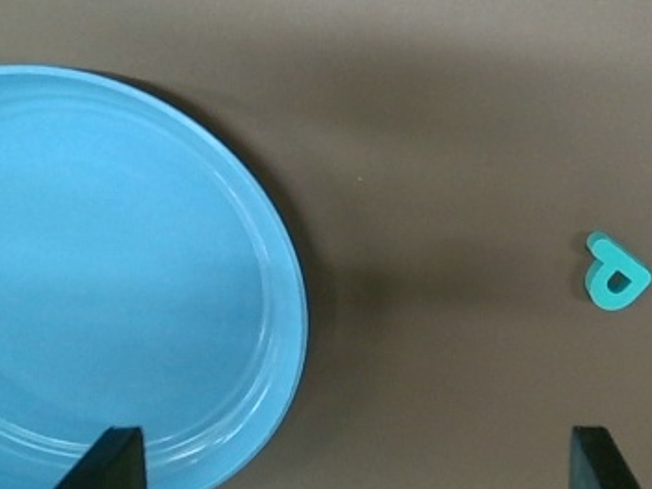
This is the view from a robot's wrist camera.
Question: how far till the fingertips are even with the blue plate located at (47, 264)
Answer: 0.136 meters along the approach axis.

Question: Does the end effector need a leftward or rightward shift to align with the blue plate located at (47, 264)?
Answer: Left, that's it.

